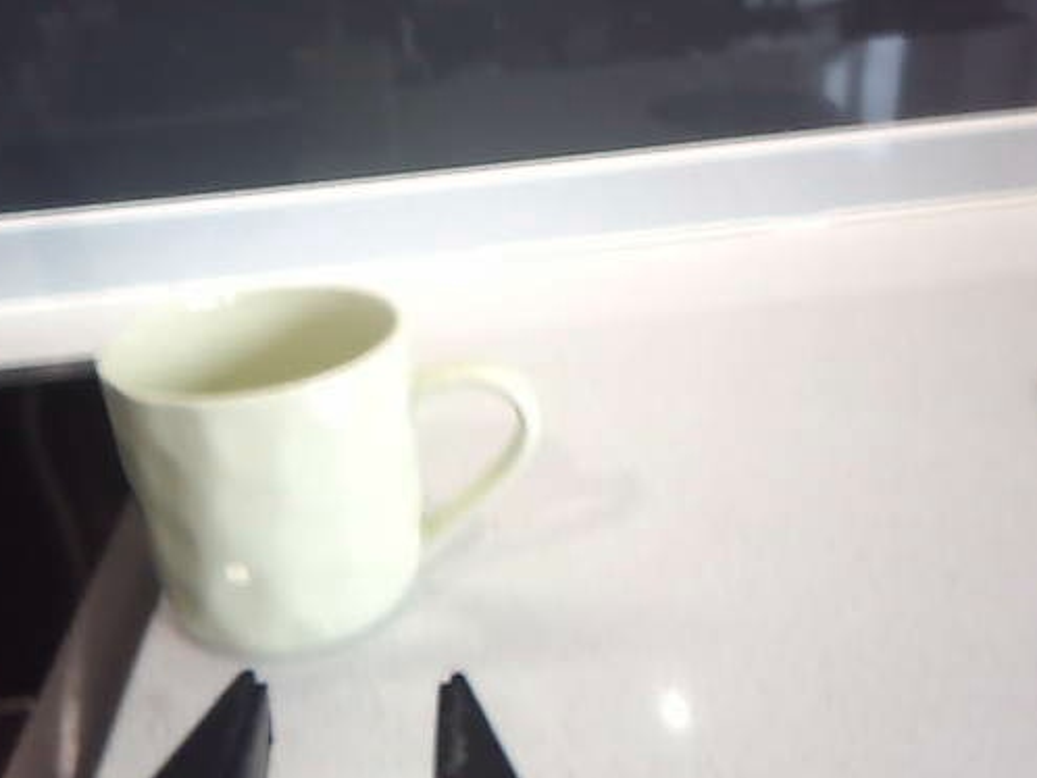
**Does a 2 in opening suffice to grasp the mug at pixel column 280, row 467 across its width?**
No.

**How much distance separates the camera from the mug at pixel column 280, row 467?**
About 0.256 m.

